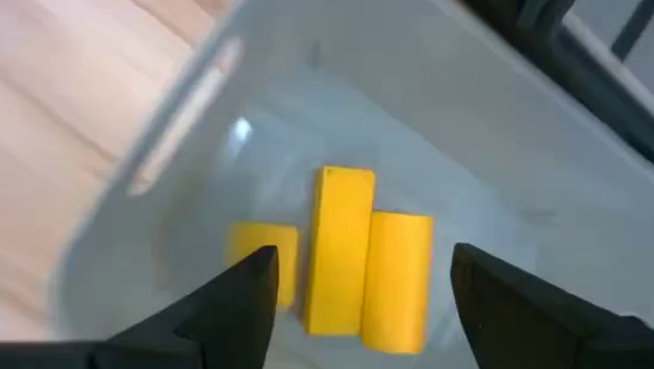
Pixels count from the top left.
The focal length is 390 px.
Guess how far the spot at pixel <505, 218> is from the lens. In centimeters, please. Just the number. 20.6
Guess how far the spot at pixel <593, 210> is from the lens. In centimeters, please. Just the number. 17.3
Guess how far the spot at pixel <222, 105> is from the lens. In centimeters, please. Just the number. 17.7
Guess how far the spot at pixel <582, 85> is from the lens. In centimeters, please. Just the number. 20.4
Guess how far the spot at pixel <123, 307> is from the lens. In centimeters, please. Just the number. 16.4
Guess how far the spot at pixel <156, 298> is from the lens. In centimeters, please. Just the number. 16.8
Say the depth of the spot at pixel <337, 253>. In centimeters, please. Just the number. 16.3
